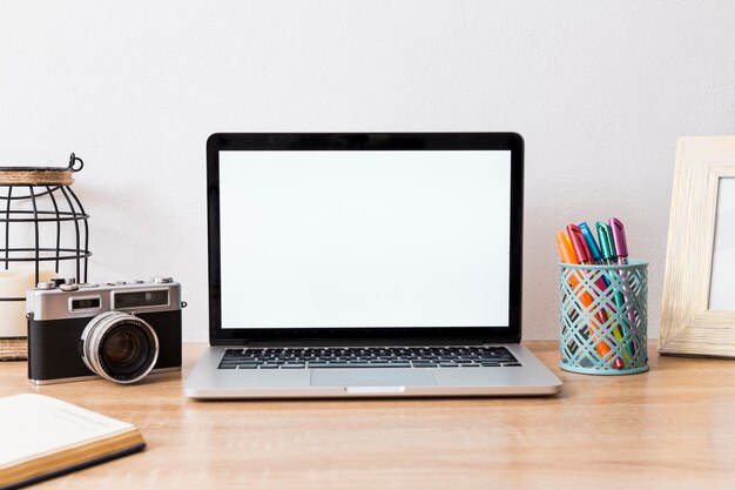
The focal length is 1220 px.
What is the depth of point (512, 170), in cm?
119.7
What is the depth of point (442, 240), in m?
1.206
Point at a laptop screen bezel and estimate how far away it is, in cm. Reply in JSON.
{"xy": [362, 145], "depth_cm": 119.6}
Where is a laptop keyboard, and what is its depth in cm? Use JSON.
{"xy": [368, 356], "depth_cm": 114.2}
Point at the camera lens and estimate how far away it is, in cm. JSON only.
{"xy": [120, 347], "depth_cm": 111.6}
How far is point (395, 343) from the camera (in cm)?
119.9
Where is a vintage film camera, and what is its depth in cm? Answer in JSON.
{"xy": [103, 330], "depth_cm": 107.0}
